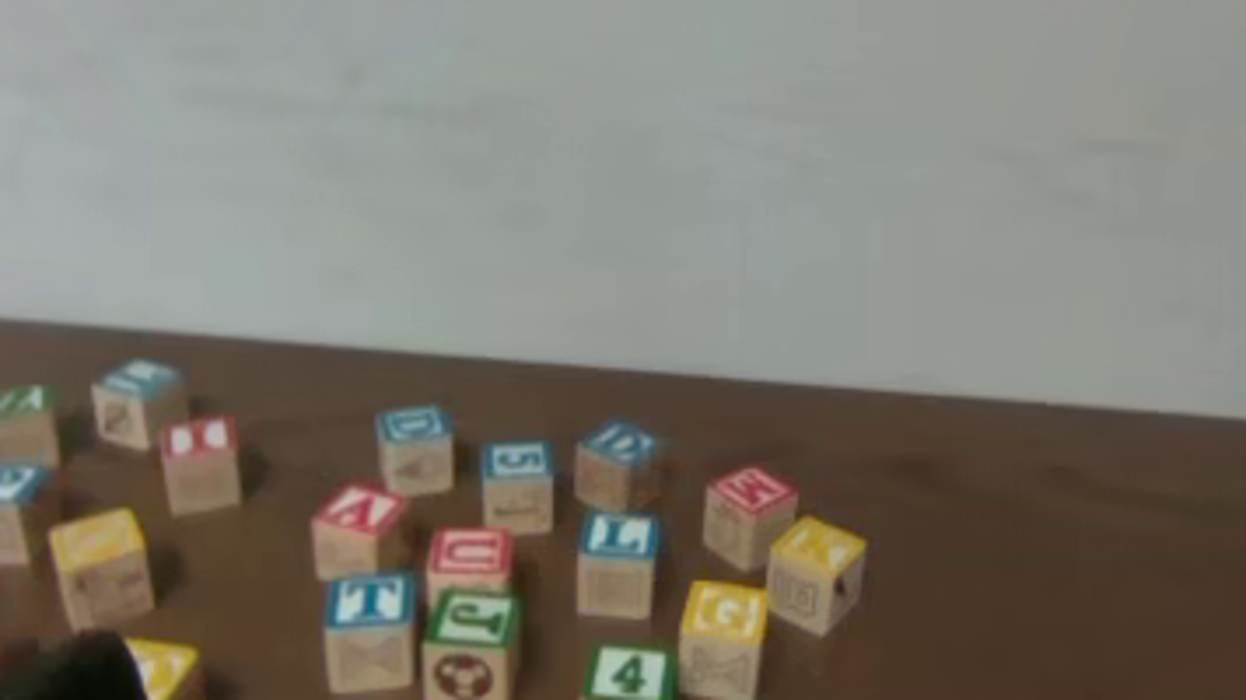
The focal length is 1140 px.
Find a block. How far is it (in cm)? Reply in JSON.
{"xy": [628, 670], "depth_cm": 39.4}
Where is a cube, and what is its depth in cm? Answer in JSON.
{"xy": [474, 659], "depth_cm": 40.1}
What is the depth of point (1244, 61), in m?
0.571
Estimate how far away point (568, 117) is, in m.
0.597
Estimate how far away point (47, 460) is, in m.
0.522
